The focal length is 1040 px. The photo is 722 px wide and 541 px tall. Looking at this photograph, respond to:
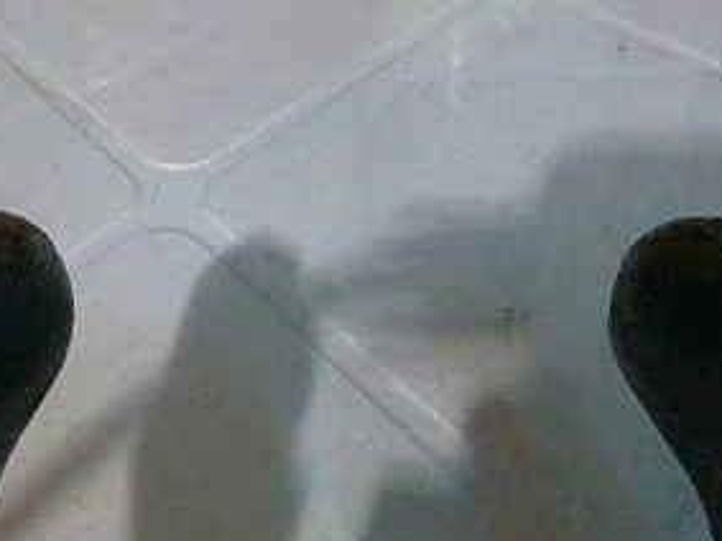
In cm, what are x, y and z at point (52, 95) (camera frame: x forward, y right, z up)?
(21.2, -6.5, 3.7)

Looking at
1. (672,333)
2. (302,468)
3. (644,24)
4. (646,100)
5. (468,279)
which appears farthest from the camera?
(644,24)

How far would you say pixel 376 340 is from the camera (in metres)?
0.159

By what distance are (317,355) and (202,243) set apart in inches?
1.30

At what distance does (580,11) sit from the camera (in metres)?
0.231

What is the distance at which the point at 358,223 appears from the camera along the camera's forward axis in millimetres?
179

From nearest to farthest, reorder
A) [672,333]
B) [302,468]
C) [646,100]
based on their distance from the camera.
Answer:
[672,333], [302,468], [646,100]

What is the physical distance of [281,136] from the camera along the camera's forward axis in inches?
7.81

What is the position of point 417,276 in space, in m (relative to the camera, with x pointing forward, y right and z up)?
(0.169, 0.009, -0.001)

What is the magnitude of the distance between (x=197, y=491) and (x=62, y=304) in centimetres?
4.9

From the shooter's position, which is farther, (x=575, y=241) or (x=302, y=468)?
(x=575, y=241)

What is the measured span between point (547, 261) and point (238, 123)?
68 millimetres

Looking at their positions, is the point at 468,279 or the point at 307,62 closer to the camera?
the point at 468,279

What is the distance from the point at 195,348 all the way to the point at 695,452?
8.4 centimetres

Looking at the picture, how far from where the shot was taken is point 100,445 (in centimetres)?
14.5

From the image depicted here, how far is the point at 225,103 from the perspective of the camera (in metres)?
0.207

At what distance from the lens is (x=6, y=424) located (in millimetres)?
91

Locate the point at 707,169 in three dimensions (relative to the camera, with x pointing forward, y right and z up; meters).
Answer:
(0.188, 0.062, 0.018)

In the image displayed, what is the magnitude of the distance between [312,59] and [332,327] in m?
0.079

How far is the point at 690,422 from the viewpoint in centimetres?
9.4

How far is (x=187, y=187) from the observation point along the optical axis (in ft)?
0.614

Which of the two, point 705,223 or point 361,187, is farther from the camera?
point 361,187

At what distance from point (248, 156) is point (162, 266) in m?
0.033
